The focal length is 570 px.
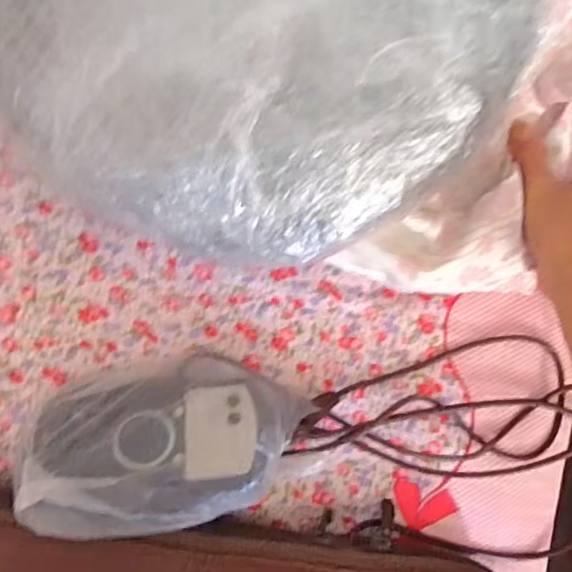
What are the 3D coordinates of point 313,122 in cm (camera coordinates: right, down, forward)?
(2.1, -10.1, 39.3)

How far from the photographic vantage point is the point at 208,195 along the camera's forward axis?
41.2 centimetres

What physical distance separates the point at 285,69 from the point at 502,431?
14.96 inches

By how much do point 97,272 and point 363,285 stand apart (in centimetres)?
24.2

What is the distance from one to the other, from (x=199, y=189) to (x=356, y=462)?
0.288 meters

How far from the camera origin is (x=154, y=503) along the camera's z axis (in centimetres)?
42.7

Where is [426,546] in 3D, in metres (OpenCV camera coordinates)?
(0.138, 0.256, 0.517)

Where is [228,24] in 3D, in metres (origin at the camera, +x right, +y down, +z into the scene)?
(-0.032, -0.159, 0.398)

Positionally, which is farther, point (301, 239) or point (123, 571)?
point (123, 571)

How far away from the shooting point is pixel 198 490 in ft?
1.437

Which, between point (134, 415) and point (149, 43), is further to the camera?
point (134, 415)

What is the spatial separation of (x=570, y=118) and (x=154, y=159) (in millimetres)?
353

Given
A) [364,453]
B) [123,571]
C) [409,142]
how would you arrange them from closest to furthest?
[409,142] < [123,571] < [364,453]

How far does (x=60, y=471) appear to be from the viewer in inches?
18.11

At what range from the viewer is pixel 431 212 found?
0.497 metres

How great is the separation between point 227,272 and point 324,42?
222 millimetres

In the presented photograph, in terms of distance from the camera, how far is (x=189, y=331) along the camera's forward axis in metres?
0.534

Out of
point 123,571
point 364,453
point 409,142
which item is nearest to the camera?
point 409,142

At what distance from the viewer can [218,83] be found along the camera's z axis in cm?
39.9

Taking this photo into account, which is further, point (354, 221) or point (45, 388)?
point (45, 388)

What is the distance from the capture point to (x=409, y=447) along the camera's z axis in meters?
0.530

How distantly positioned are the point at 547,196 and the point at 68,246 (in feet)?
1.376

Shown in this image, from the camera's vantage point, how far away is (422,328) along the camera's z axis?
1.808ft
